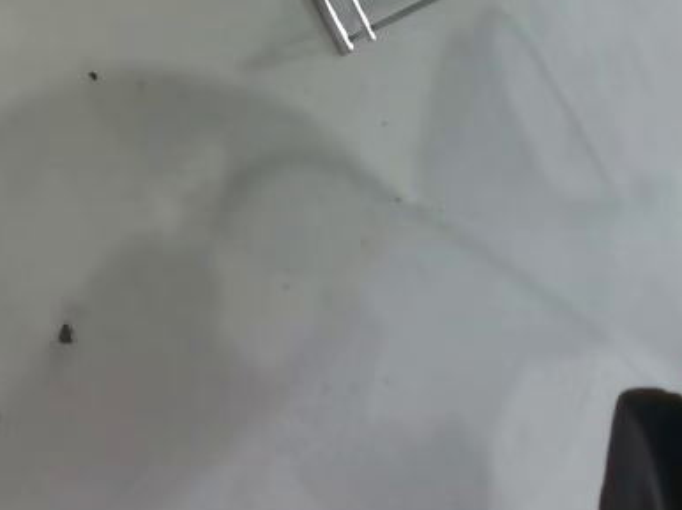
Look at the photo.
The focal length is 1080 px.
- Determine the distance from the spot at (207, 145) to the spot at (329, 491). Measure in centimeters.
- Approx. 9.9 centimeters
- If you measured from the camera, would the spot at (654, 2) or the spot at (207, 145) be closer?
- The spot at (207, 145)
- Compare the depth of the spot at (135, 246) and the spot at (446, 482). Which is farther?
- The spot at (446, 482)
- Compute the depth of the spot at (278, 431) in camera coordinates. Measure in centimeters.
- Approx. 28.5 centimeters
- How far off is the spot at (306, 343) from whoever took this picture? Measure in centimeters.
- Approx. 30.1 centimeters
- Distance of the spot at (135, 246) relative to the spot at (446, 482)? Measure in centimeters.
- Approx. 13.3 centimeters
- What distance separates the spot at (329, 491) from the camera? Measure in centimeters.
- Approx. 29.5 centimeters
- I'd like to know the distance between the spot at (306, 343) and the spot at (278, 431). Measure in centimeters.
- Approx. 2.8 centimeters
